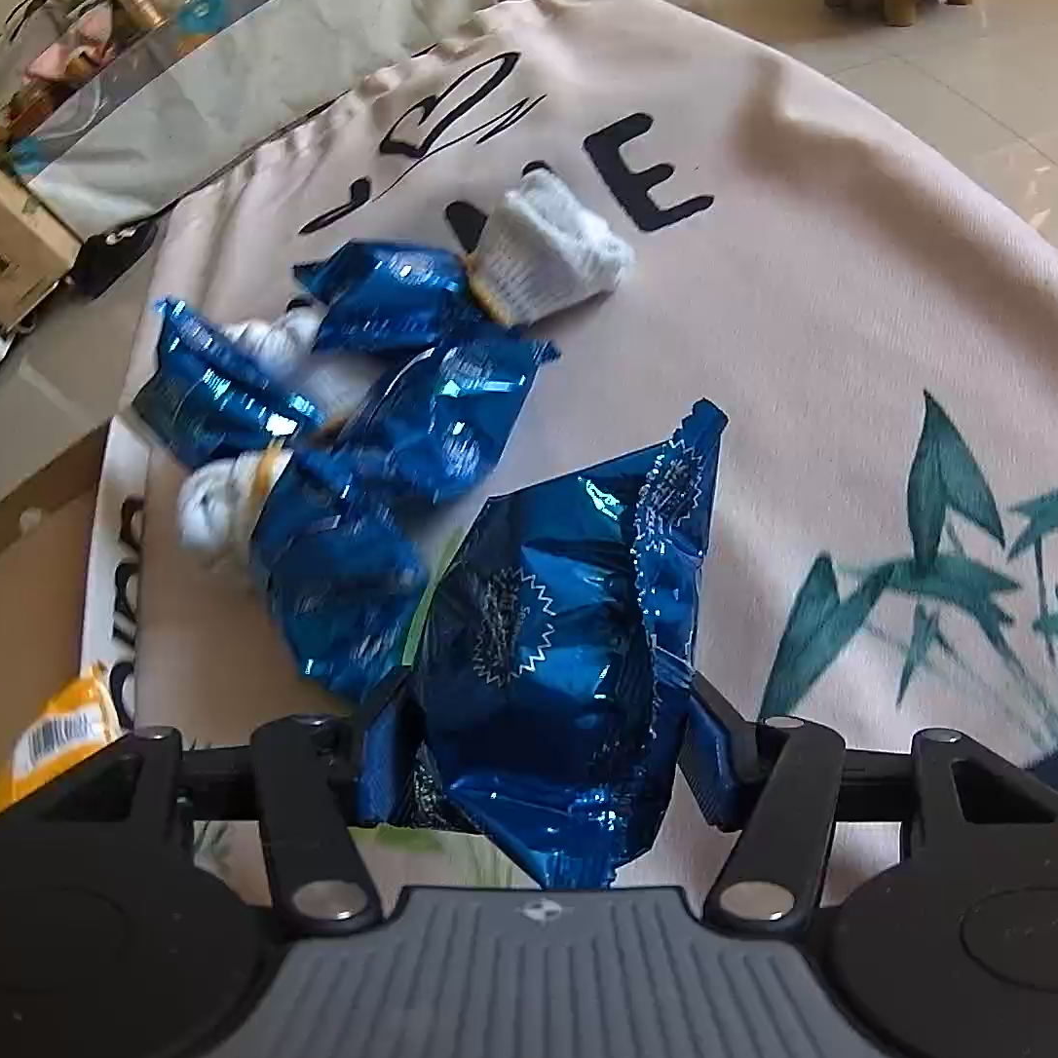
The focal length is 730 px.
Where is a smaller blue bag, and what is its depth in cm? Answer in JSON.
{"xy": [430, 432], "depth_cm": 26.5}
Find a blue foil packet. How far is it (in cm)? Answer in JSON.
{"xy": [554, 660], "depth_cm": 11.2}
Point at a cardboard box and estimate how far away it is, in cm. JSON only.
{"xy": [2, 246], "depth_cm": 133.3}
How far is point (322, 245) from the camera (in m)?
0.394
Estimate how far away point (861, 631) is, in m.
0.204
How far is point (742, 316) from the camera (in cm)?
28.8
